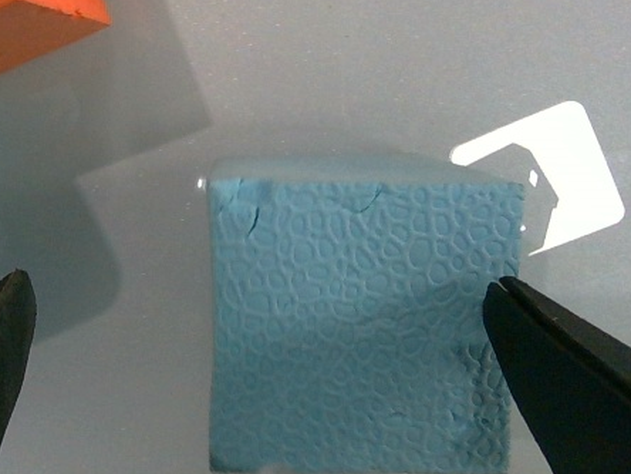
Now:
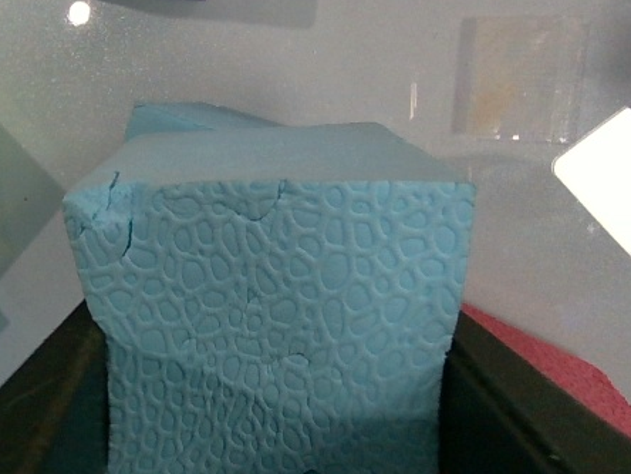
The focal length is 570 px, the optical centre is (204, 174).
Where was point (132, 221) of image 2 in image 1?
moved
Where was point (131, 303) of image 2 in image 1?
moved
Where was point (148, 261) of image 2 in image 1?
moved
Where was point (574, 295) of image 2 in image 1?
out of view
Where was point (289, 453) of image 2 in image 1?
moved
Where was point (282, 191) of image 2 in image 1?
moved
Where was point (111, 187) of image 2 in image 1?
moved
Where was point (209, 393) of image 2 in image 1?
moved
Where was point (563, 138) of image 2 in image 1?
out of view
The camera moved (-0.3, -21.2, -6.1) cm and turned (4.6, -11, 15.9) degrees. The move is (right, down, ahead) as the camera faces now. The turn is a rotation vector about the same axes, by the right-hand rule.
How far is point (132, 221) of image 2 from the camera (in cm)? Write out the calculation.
Same point in image 1: it moved, so can't triangulate
Estimated depth ≈ 7.8 cm
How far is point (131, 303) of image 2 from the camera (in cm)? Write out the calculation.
Same point in image 1: it moved, so can't triangulate
Estimated depth ≈ 8.0 cm
